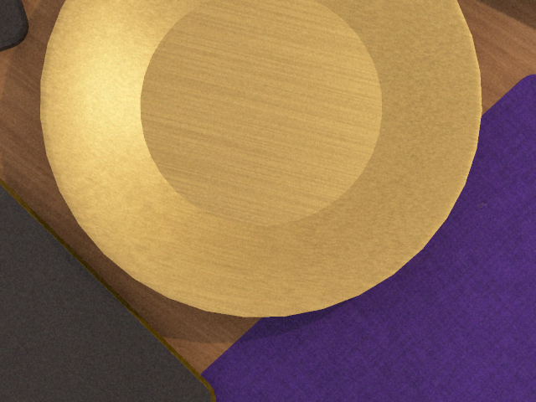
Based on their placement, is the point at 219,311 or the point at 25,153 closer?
the point at 219,311

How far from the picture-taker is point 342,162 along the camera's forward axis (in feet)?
1.71

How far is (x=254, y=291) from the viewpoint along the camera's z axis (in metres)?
0.50

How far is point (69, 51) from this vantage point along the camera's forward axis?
0.51m

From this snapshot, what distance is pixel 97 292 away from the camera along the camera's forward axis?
0.51 meters

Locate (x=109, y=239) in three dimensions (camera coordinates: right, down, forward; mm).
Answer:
(-71, 17, 497)

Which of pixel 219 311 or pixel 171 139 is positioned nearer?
pixel 219 311

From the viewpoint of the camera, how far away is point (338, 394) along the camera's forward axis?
510mm

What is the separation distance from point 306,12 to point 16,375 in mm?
217

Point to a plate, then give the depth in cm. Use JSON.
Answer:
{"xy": [260, 141], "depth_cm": 52.2}

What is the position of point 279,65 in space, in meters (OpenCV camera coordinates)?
(0.005, -0.065, 0.527)

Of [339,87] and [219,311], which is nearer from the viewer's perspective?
[219,311]

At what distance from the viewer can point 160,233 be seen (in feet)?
1.67

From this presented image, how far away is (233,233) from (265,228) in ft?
0.05

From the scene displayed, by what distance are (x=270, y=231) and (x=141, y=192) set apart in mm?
62

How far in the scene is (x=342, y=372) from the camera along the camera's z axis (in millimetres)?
512

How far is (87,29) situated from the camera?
0.51 meters

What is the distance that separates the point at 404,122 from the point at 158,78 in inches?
4.65
